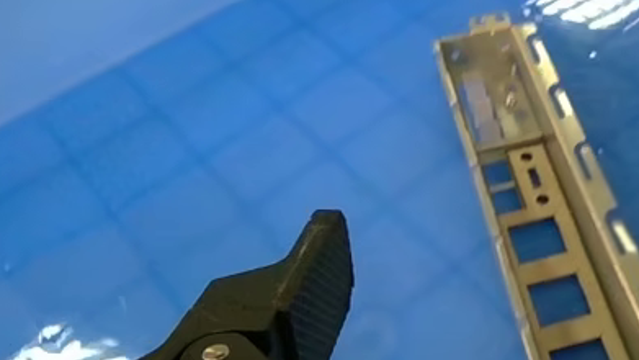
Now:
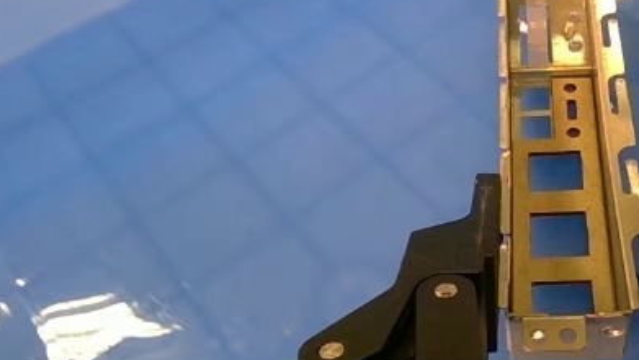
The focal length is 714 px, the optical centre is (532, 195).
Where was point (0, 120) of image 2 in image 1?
[15, 173]
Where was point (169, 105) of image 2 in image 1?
[179, 156]
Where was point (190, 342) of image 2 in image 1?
out of view
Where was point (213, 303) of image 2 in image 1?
hidden
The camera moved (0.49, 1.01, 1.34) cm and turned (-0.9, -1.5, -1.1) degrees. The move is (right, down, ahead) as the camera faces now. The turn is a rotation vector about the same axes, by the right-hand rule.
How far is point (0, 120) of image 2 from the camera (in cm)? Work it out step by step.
Match in image 1: (15, 173)
Lens distortion: too large to triangulate
Depth by eye ≈ 23.0 cm
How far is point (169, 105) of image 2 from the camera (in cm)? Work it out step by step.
Match in image 1: (179, 156)
Lens distortion: small
Corrected for the turn = (179, 156) rotated by (0.9, 1.5, 1.1) degrees = (203, 139)
Disparity in x = 203 − 169 = 34 px
Pixels from centre = 203 − 532 = -329 px
Depth = (focal length × move right − pixels from centre × move ahead) ÷ disparity = (714 × 0.49 − (-329) × 1.34) ÷ 34 = (349.86 − (-440.86)) ÷ 34 = 790.72 ÷ 34 = 23.3 cm
